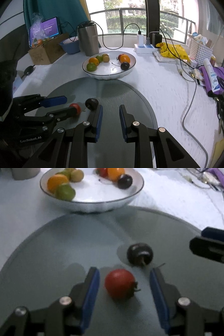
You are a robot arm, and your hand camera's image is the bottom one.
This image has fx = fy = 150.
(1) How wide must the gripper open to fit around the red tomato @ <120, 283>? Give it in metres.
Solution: approx. 0.028 metres
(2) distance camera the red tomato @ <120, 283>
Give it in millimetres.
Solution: approx. 127 millimetres
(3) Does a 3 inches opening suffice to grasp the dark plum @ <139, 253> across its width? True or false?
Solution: true
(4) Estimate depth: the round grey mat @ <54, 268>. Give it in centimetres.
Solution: approx. 15.1 centimetres
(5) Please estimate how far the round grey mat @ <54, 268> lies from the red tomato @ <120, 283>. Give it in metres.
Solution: approx. 0.075 metres
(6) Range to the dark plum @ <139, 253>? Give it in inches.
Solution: approx. 6.1 inches
